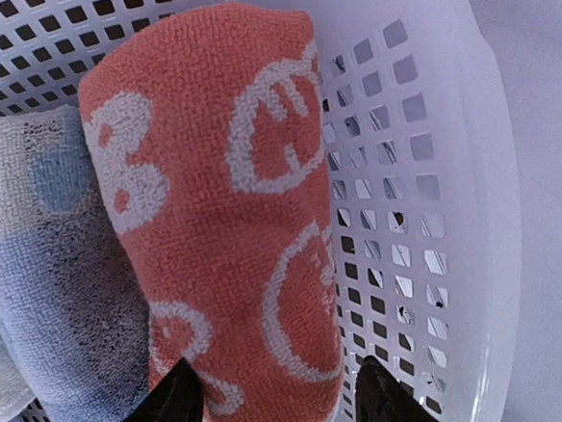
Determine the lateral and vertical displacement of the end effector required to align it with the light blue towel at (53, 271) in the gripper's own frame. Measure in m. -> left 0.071 metres, up 0.032 metres
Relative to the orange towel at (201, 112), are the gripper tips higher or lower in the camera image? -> lower
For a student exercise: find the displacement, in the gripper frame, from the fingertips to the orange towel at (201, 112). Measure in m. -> left 0.019 metres, up 0.076 metres, forward 0.015 metres
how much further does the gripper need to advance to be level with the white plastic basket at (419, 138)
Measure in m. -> 0.014 metres
